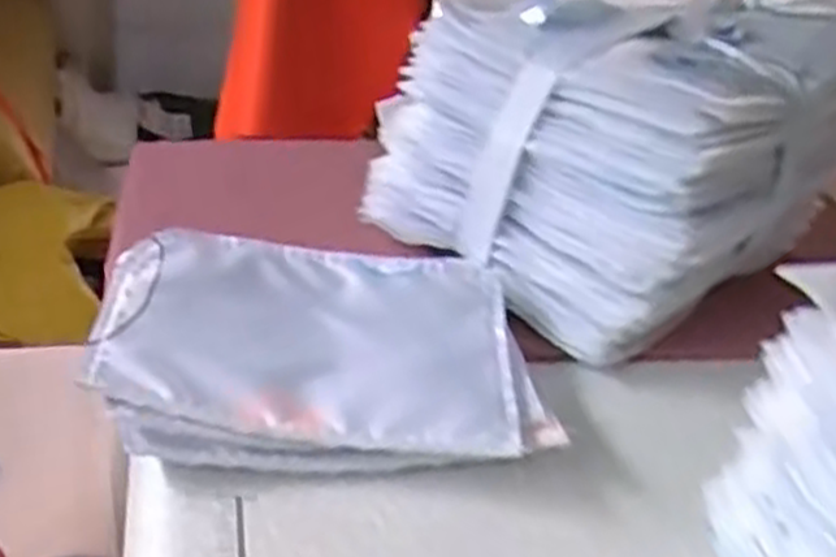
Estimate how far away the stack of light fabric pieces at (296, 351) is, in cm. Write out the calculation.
Endpoints: (86, 381), (559, 424)
True span: about 24.4 cm
Span in pixels = sqrt((559 - 86)^2 + (424 - 381)^2) = 475 px
Focal length: about 1020 px
Distance from the camera = focal length * true span / span in pixels = 1020 * 24.4 / 475 = 52.4 cm
